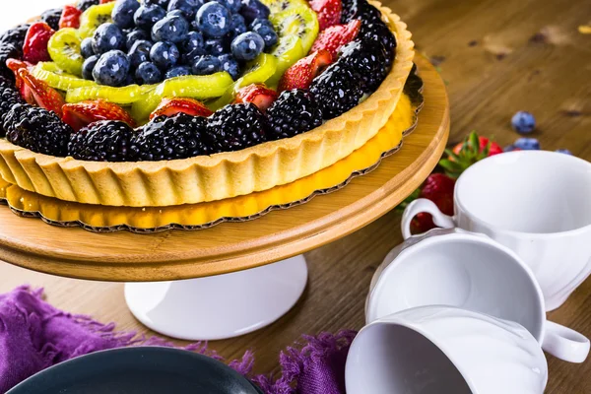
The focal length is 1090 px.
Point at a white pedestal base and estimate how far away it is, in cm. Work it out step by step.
Position in the image: (220, 300)
Edge pixels: (135, 314), (304, 287)
Span in the image = sqrt((304 - 135)^2 + (314 - 287)^2) = 171 px
True span ≈ 8.6 cm
Distance from the camera = focal length * true span / span in the image = 1090 * 8.6 / 171 = 54.8 cm
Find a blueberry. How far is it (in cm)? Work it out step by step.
Position in the image: (111, 68)
Edge pixels: (98, 83), (125, 54)
Span in the image = sqrt((125 - 98)^2 + (83 - 54)^2) = 40 px
True span ≈ 1.8 cm
Distance from the camera = focal length * true span / span in the image = 1090 * 1.8 / 40 = 49.0 cm
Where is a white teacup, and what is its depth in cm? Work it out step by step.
Position in the image: (468, 286)
Edge pixels: (385, 258), (588, 341)
Span in the image = sqrt((588 - 385)^2 + (341 - 258)^2) = 219 px
True span ≈ 9.3 cm
Distance from the camera = focal length * true span / span in the image = 1090 * 9.3 / 219 = 46.3 cm
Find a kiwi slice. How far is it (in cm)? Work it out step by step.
Position in the image: (181, 91)
Edge pixels: (131, 106), (230, 77)
Span in the image = sqrt((230 - 131)^2 + (106 - 77)^2) = 103 px
True span ≈ 4.7 cm
Distance from the camera = focal length * true span / span in the image = 1090 * 4.7 / 103 = 49.7 cm
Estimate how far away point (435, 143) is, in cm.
50.2
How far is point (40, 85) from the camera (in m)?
0.501
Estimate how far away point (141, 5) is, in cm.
52.9
